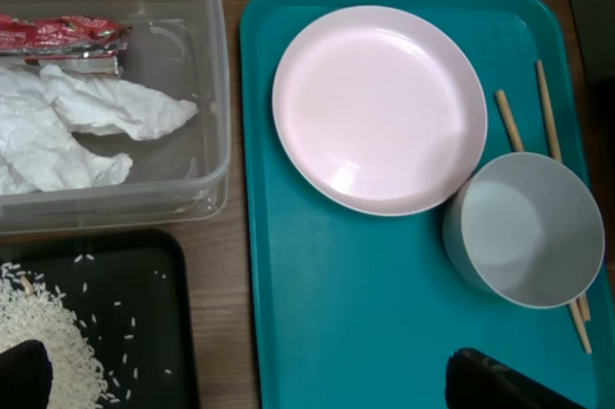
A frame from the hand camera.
Which way should the white tissue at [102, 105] slide to reach the nearer side edge of the photo, left or right?

Left.

Would turning the camera left reduce the error in centring the white tissue?

Yes.

